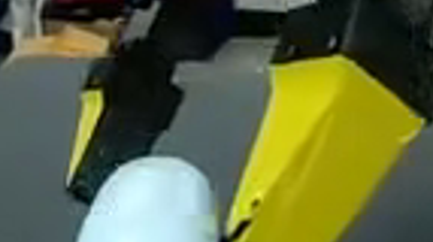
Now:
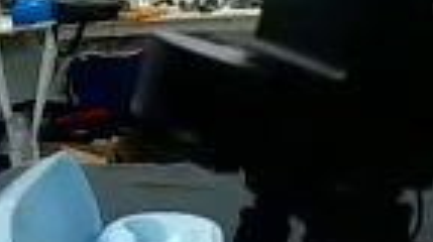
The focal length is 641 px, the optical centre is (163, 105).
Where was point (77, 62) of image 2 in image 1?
out of view
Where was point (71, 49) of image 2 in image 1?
out of view
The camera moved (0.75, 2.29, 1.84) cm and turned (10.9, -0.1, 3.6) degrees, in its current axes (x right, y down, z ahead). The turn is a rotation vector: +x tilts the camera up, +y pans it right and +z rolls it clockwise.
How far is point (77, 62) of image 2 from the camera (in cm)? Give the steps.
Same point in image 1: out of view, so can't triangulate
Depth by eye ≈ 292.9 cm
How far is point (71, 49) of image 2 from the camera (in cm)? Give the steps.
Same point in image 1: out of view, so can't triangulate
Depth by eye ≈ 275.5 cm
